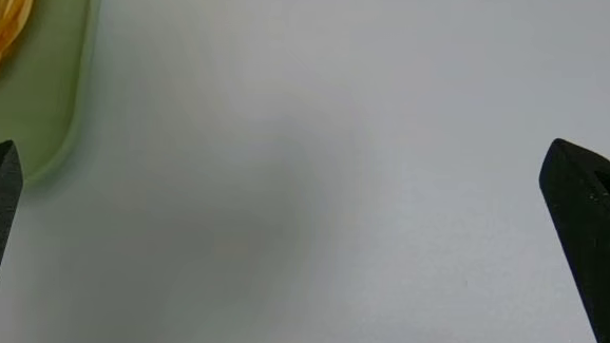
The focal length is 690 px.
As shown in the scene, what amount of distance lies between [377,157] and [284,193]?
38 millimetres

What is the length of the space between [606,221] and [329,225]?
16.4cm

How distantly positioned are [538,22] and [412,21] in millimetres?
49

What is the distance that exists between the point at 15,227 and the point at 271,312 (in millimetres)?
105

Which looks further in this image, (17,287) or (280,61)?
(280,61)

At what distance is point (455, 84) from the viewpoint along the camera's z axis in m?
0.28

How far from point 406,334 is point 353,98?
0.301 feet

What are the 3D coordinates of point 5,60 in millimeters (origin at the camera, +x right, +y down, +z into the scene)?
(-120, -45, 264)

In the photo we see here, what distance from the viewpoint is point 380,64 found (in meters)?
0.28

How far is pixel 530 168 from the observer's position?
0.892ft

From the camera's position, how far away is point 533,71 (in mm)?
280

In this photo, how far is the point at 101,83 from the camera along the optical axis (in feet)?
0.88

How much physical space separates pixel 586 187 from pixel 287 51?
0.18 meters

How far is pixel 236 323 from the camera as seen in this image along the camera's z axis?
25.3 cm

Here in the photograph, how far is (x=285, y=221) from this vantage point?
262 mm

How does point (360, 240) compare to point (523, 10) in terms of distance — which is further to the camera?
point (523, 10)

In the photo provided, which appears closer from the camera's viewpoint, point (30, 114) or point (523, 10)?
point (30, 114)

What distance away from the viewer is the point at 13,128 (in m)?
0.26

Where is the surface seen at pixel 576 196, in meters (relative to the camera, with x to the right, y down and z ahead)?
(0.042, 0.004, 0.112)

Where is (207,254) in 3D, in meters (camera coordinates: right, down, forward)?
(-0.038, 0.032, 0.258)

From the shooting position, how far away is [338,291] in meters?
0.26
